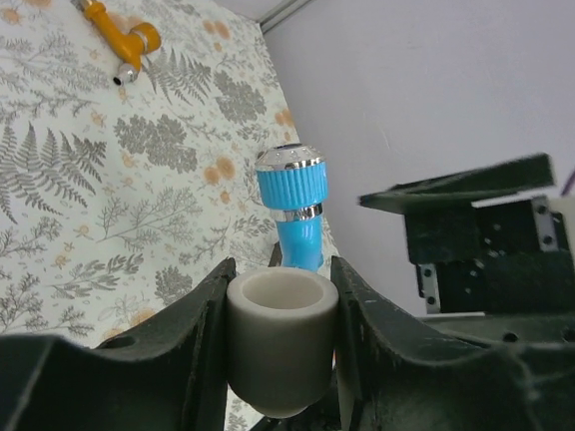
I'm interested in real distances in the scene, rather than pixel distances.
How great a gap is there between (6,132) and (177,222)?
0.21 m

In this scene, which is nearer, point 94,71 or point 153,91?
point 94,71

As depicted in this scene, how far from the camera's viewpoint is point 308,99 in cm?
89.4

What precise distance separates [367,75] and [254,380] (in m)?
0.81

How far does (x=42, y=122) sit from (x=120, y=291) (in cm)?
20.0

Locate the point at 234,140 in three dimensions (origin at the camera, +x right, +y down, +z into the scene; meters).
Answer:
(-0.092, -0.130, 0.674)

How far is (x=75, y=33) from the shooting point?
480 millimetres

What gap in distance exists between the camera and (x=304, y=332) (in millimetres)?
108

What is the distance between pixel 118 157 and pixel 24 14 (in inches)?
7.14

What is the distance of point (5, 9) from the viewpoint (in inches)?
16.46

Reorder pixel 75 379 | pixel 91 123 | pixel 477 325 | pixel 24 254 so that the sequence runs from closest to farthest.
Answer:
pixel 75 379 → pixel 477 325 → pixel 24 254 → pixel 91 123

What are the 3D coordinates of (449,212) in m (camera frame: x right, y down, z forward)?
(0.115, -0.003, 0.275)

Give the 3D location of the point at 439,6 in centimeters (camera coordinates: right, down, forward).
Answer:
(28.9, -39.7, 73.4)

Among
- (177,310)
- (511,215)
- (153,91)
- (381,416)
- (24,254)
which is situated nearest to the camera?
(381,416)

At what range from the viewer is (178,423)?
2.61 inches

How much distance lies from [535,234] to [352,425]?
0.22 m

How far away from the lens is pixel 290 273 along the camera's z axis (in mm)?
133

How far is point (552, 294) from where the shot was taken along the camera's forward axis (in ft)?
0.78

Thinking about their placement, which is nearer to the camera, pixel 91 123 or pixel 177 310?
pixel 177 310

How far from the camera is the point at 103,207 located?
1.448ft

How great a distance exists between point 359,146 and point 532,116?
32.4 centimetres

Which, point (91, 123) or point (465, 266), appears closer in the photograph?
point (465, 266)

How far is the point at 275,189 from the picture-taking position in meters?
0.20
